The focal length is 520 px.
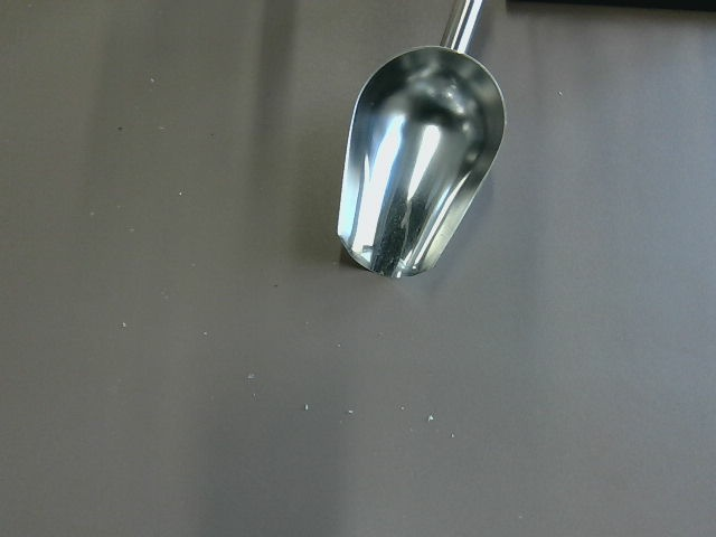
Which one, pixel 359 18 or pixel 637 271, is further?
pixel 359 18

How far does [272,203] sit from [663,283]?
10.61 inches

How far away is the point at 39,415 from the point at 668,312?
423mm

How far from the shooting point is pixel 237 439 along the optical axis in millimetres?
338

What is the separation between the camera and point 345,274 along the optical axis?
0.35 m

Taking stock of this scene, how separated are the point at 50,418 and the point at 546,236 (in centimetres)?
35.5

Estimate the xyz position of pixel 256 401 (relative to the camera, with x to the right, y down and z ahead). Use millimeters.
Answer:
(-68, 89, 341)

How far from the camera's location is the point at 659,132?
0.36 m

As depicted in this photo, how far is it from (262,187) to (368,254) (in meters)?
0.09

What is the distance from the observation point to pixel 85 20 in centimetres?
39.7

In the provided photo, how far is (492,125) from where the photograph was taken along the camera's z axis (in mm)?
330

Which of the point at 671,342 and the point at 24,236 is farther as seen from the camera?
the point at 24,236

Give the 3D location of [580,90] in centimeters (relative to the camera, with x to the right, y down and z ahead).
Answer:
(15.7, -12.6, 36.7)

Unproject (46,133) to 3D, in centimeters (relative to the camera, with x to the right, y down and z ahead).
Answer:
(-23.2, -9.9, 38.2)

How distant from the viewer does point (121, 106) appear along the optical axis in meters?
0.38

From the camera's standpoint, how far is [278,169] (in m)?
0.37

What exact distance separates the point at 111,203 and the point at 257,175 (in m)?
0.11

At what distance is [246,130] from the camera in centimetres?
37.5

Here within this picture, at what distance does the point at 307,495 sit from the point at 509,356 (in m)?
0.16

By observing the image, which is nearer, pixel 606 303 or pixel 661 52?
pixel 606 303

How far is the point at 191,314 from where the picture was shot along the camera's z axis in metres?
0.35
